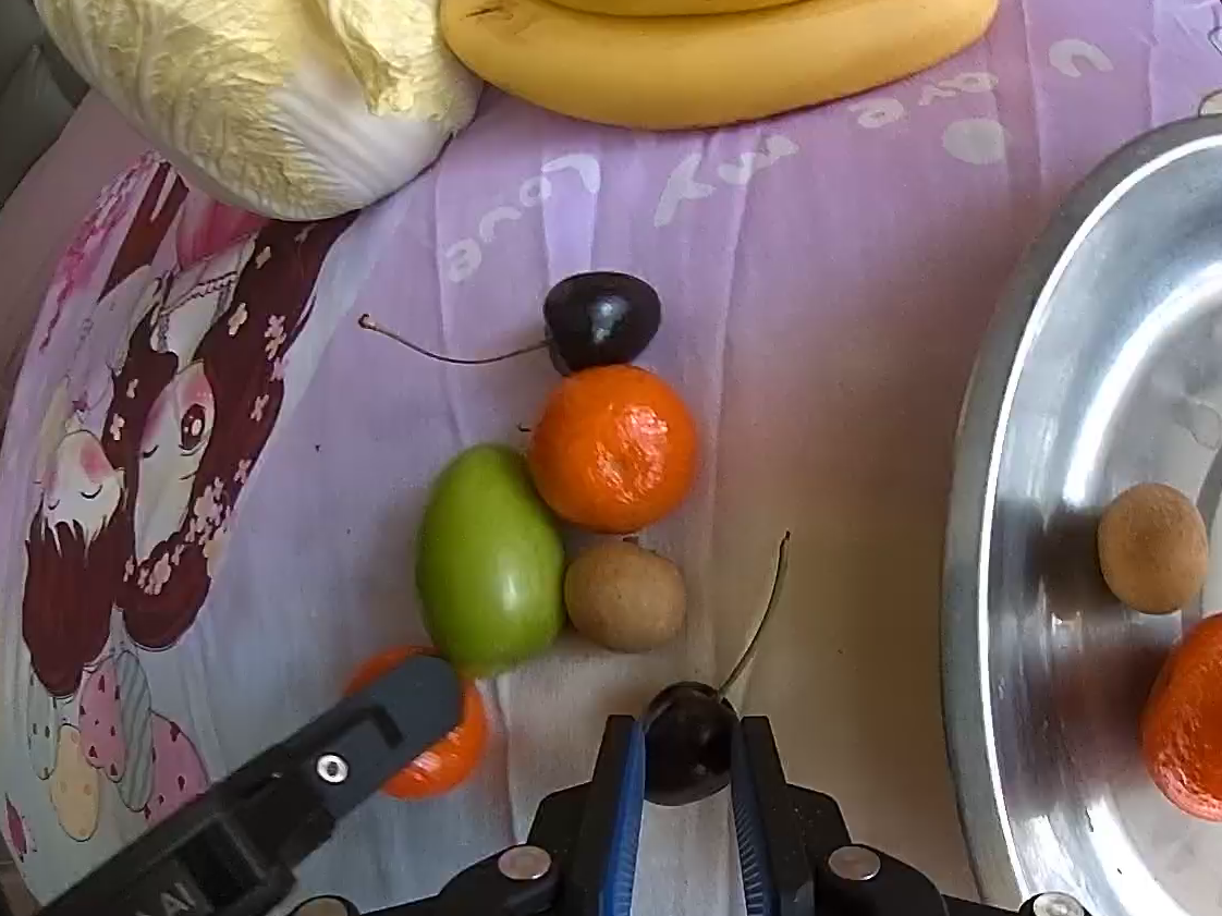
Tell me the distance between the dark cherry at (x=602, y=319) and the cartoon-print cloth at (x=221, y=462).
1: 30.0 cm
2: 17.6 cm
2
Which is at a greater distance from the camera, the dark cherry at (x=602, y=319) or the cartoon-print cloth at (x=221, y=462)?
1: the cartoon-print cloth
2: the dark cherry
1
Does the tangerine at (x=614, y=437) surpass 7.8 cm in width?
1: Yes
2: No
2
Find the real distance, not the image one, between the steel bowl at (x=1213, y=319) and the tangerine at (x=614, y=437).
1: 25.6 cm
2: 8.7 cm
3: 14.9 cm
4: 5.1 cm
3
